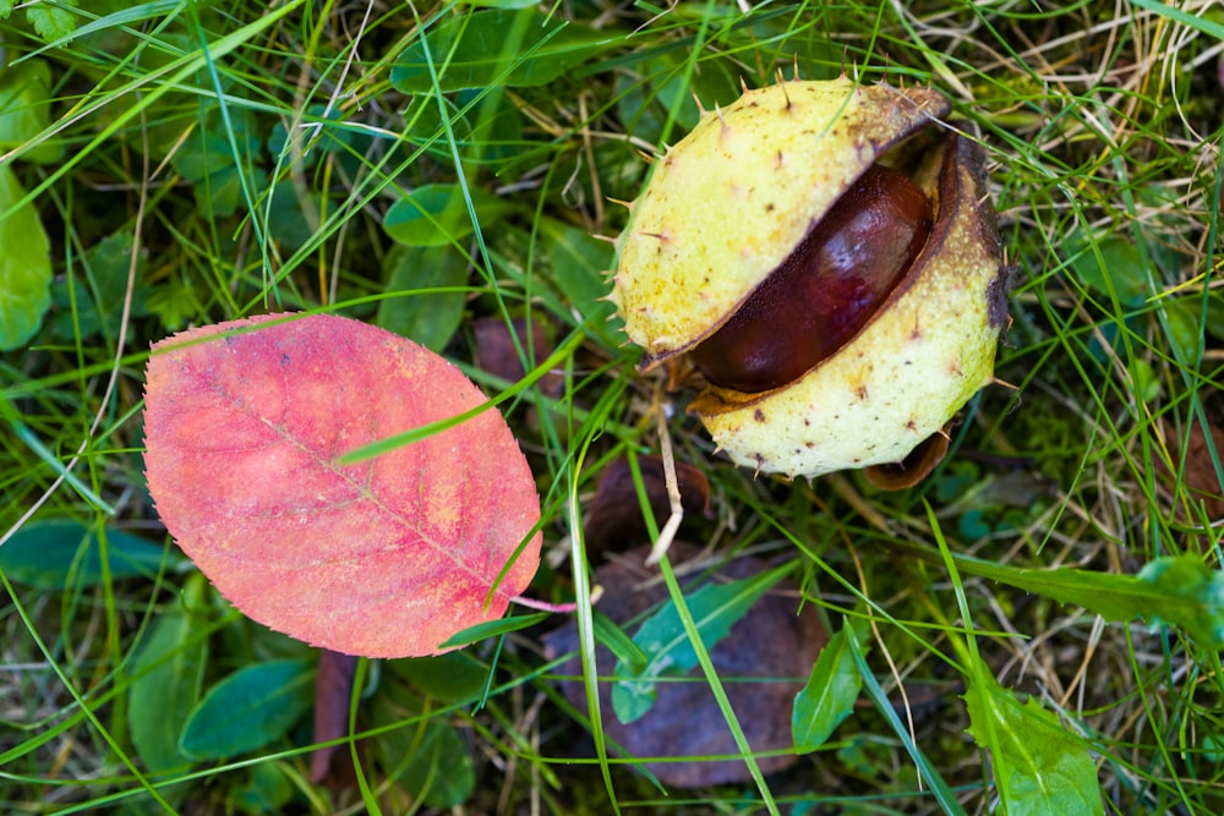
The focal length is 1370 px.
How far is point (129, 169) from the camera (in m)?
0.219
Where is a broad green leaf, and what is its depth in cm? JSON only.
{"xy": [498, 50], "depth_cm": 19.5}
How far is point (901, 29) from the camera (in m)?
0.210
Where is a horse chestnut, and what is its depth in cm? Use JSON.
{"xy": [820, 275], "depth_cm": 17.8}
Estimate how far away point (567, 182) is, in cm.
21.6
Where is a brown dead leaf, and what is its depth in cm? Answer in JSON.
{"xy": [695, 702], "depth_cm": 21.9}
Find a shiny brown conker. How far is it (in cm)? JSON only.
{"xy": [821, 286], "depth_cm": 17.8}
